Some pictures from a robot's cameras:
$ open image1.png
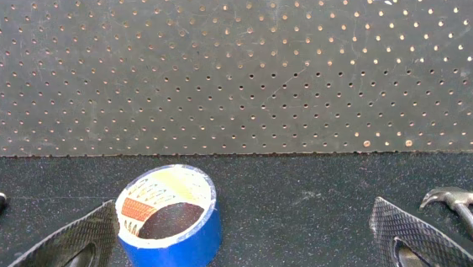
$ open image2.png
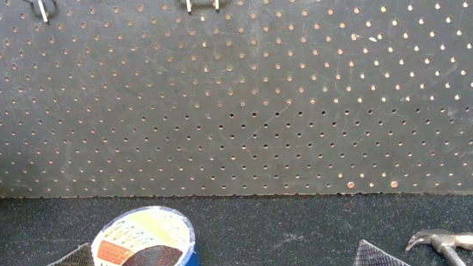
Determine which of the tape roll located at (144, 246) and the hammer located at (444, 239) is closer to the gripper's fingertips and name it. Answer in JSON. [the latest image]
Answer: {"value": "tape roll"}
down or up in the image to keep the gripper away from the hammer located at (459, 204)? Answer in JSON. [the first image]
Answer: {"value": "up"}
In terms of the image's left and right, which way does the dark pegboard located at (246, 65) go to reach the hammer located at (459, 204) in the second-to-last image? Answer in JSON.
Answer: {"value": "right"}
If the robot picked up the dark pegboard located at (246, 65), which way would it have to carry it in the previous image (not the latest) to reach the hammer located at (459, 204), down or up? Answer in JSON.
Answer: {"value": "down"}
